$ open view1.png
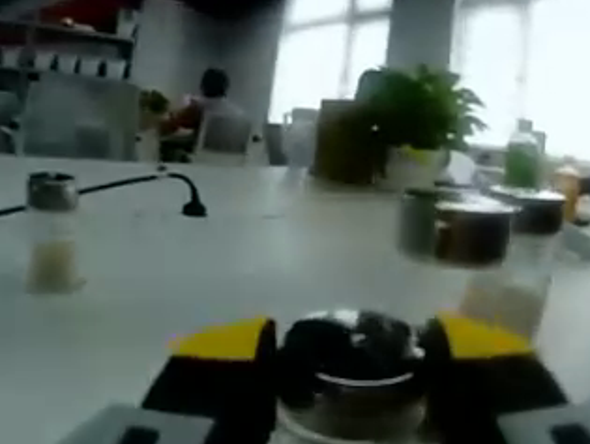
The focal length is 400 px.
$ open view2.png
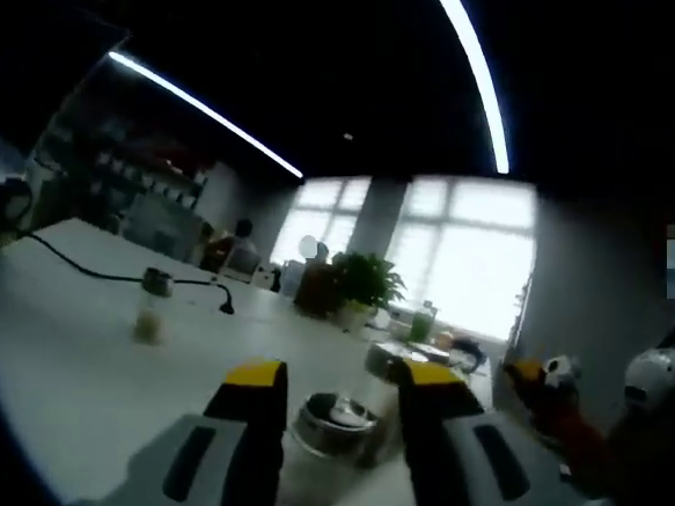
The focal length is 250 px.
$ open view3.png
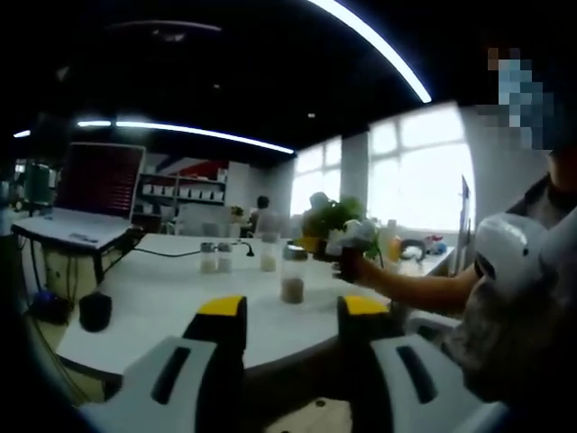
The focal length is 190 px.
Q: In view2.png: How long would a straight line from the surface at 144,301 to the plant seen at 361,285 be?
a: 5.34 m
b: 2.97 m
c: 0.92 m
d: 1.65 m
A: c
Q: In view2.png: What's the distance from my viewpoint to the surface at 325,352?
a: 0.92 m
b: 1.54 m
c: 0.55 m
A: c
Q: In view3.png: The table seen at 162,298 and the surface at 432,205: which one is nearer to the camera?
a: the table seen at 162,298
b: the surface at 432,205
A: a
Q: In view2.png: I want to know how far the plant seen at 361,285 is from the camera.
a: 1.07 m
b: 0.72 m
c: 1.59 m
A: a
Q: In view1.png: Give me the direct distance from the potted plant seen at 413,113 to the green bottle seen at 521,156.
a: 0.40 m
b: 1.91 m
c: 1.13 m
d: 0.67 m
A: a
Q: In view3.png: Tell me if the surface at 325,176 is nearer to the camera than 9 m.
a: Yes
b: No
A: a
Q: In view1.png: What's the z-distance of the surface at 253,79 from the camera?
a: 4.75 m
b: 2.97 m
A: a
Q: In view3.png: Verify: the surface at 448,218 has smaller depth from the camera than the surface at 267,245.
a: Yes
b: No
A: b
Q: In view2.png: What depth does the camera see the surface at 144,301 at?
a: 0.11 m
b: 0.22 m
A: b
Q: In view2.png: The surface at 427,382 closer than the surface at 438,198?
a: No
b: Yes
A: b
